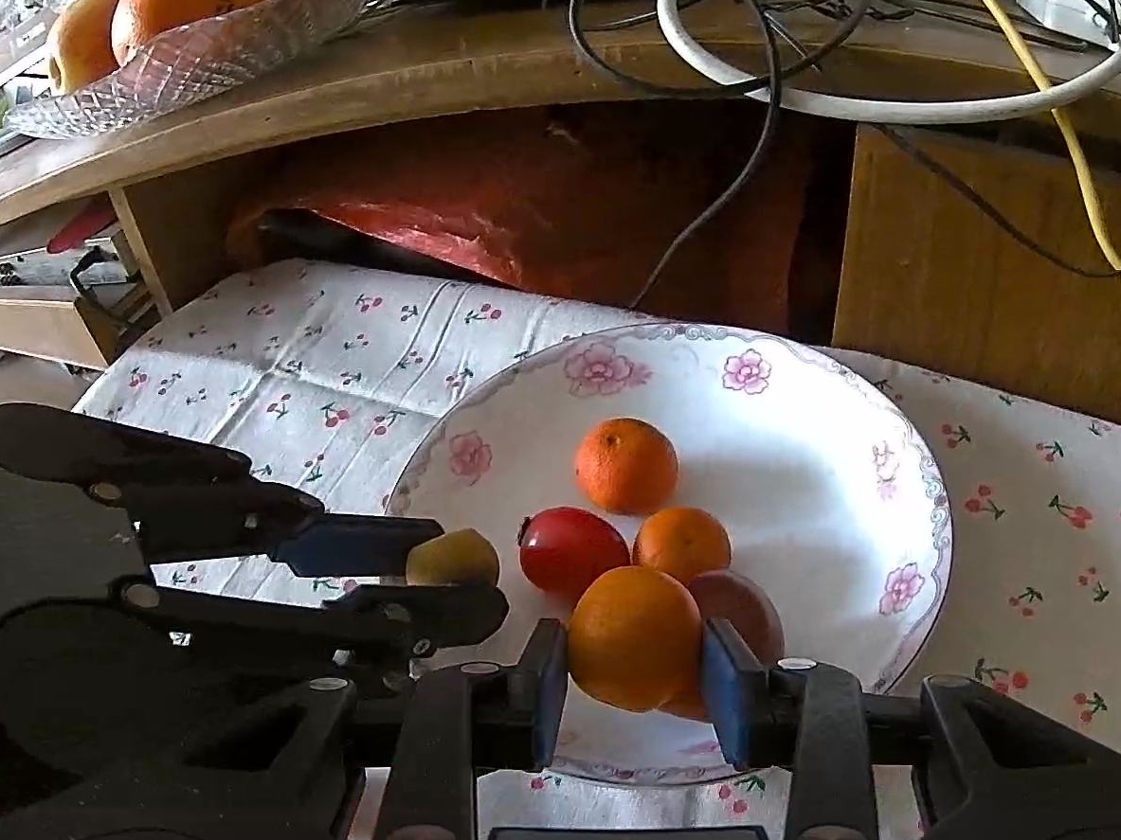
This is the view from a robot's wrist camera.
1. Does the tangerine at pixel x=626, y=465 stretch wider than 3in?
nope
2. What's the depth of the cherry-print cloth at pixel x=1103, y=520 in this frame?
8.8in
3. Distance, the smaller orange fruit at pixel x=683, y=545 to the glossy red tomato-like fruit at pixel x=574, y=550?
1.3in
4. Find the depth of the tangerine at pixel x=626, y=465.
9.2in
